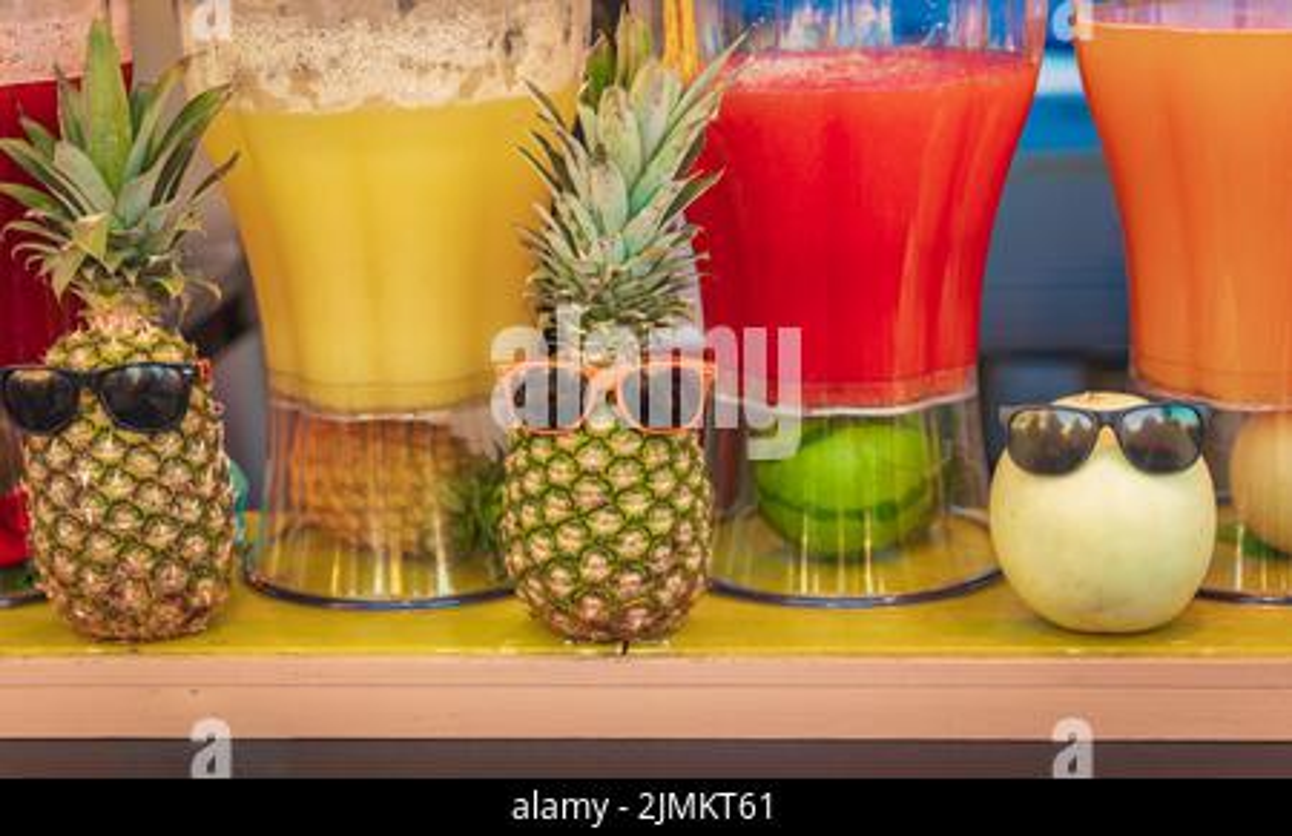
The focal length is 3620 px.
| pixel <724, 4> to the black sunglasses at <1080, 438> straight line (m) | 0.4 |
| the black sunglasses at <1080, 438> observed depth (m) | 2.5 |
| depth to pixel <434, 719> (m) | 2.5 |
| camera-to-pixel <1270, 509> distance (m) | 2.6 |
